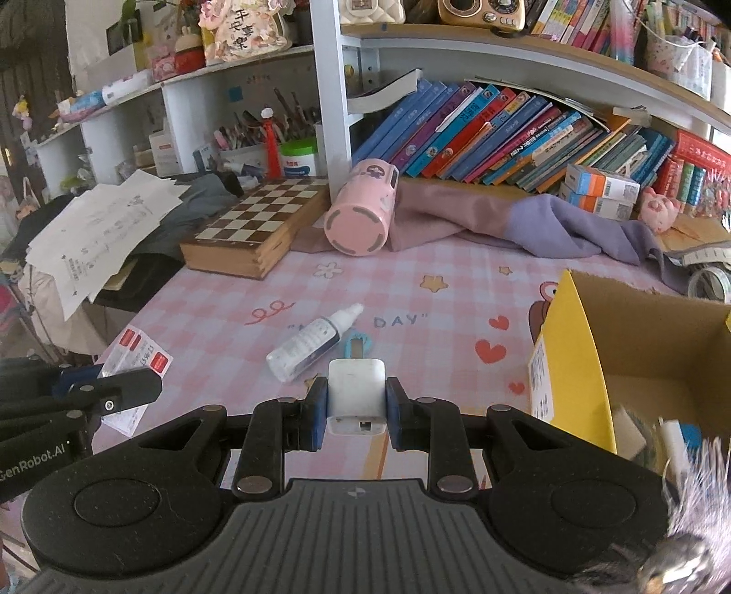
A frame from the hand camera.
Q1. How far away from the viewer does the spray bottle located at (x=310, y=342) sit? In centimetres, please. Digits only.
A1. 32.5

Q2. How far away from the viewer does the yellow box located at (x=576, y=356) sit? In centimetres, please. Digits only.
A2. 19.9

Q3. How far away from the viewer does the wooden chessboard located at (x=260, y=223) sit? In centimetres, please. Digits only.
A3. 49.0

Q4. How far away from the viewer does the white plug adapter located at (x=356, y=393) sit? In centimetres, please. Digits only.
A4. 13.1

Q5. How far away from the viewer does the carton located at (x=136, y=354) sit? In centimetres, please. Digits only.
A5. 15.4

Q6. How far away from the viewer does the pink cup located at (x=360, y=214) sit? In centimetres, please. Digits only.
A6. 43.2

